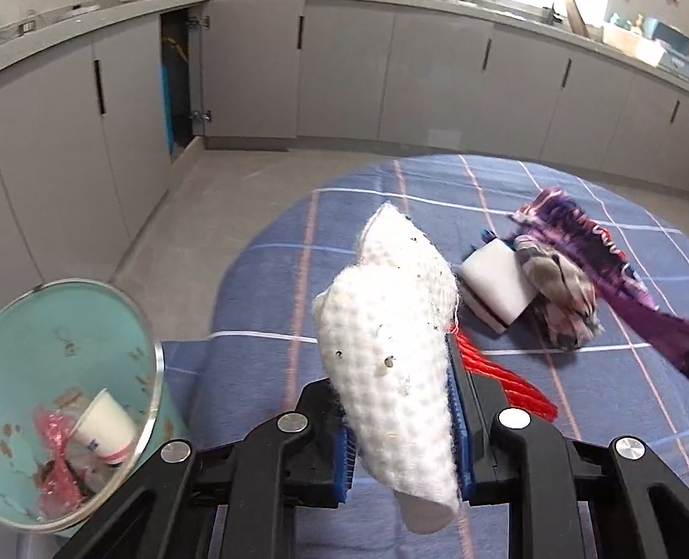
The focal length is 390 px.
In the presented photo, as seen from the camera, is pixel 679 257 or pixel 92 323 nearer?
pixel 92 323

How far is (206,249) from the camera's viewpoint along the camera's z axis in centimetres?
125.0

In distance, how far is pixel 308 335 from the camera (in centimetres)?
25.3

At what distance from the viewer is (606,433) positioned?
8.05 inches

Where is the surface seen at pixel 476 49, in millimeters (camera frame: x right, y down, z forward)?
(552, -1003, 1407)

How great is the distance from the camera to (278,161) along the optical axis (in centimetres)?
171.6

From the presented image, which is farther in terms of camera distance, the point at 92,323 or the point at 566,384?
the point at 92,323

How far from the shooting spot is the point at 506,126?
1665 mm

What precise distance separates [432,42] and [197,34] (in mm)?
1038

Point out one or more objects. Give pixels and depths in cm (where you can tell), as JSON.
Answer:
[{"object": "blue checked tablecloth", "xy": [632, 400], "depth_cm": 22.2}, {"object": "teal bin", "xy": [12, 342]}, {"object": "paper cup", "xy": [104, 424], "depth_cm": 29.1}, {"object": "white sponge block", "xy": [496, 286], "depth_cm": 26.8}, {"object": "white foam net sleeve", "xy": [395, 342]}]

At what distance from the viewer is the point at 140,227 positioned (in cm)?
118.7

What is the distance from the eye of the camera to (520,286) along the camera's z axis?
0.883 feet

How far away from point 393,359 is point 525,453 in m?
0.035

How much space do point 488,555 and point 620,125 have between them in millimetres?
2227

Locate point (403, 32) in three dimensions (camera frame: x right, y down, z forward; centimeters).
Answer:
(22.0, -103.5, 138.7)

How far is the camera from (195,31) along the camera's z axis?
1.357m

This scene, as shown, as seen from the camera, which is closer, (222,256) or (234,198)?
(222,256)

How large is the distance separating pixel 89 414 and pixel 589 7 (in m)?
2.771
